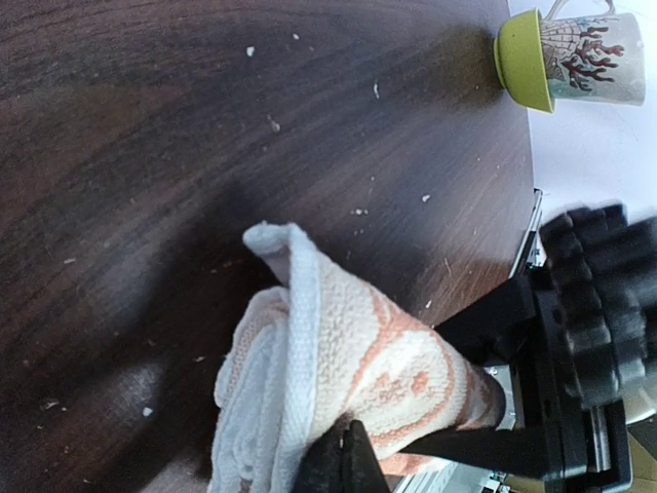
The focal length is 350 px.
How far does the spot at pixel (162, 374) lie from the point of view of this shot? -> The spot at pixel (162, 374) appears at a camera distance of 83 millimeters.
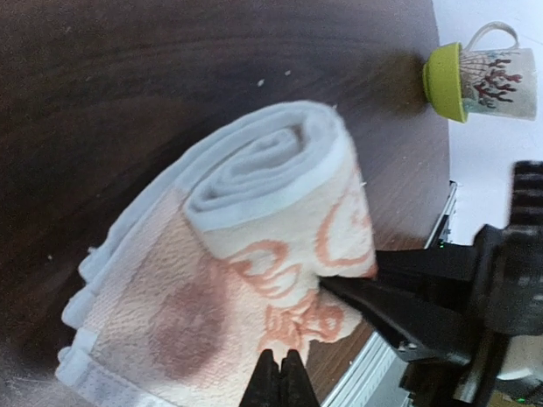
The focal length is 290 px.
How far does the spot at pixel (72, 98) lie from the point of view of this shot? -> The spot at pixel (72, 98) appears at a camera distance of 78 millimeters.
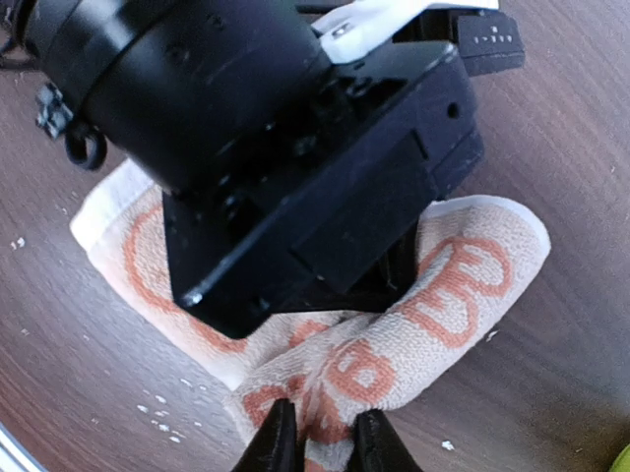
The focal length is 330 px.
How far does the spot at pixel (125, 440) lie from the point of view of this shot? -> The spot at pixel (125, 440) appears at a camera distance of 136 millimeters.
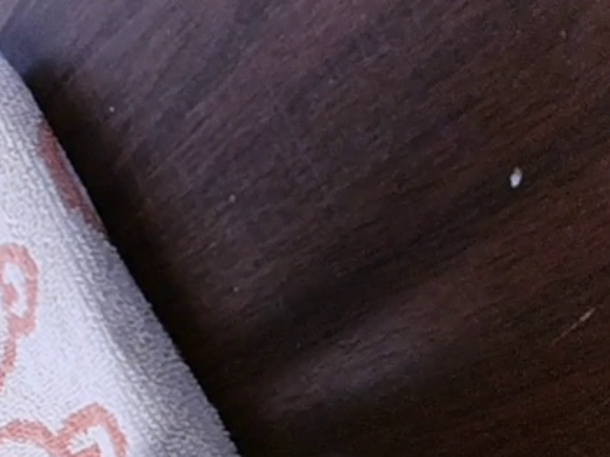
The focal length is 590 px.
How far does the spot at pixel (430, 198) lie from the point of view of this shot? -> The spot at pixel (430, 198) appears at a camera distance of 81 millimeters.
